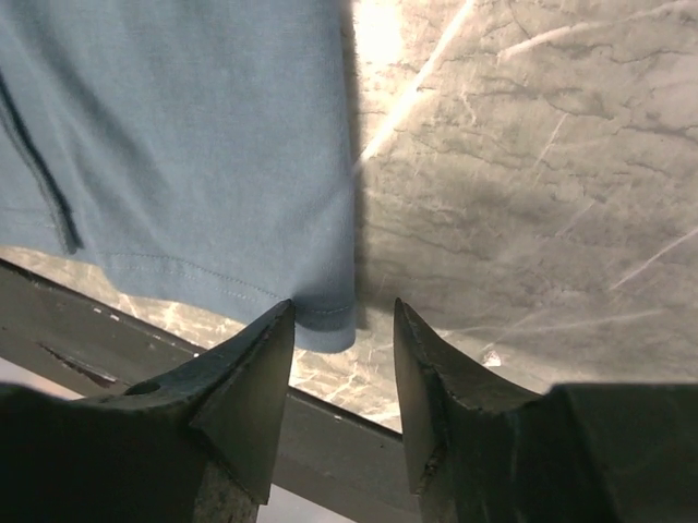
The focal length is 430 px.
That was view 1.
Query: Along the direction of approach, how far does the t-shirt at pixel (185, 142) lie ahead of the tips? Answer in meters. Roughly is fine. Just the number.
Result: 0.03
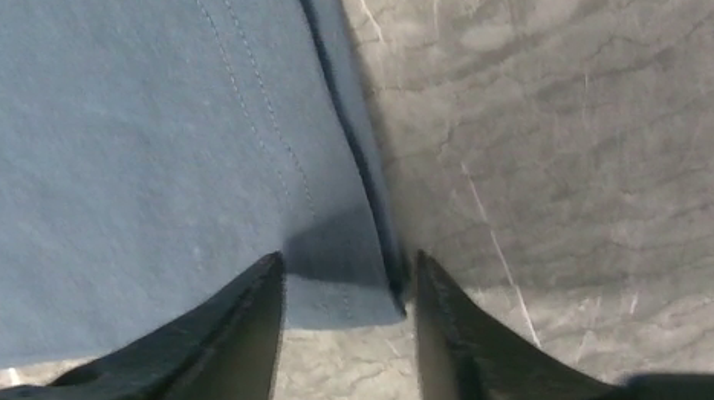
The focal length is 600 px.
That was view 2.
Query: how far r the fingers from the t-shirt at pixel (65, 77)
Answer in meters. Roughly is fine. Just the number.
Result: 0.08
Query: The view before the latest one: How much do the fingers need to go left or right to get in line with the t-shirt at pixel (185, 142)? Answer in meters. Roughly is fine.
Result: 0.05 to the left
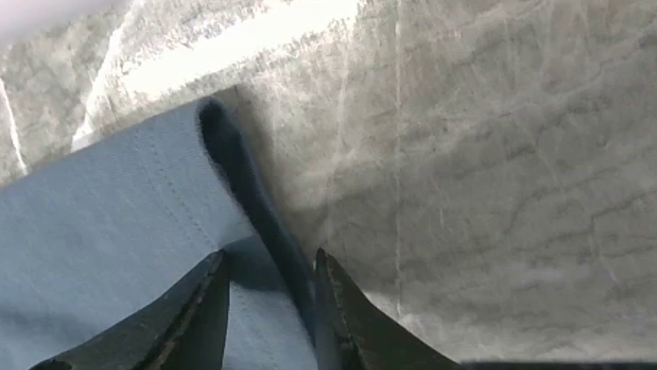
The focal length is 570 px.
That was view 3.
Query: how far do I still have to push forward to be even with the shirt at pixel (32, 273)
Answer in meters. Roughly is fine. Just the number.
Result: 0.02
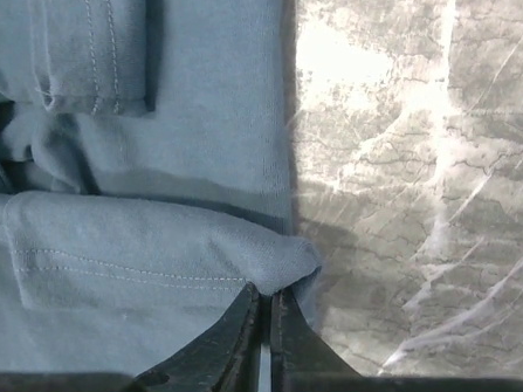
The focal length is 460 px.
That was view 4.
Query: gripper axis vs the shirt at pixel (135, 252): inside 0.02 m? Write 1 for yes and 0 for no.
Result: 0
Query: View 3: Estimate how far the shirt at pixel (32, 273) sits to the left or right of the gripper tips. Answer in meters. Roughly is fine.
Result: 0.08 to the left
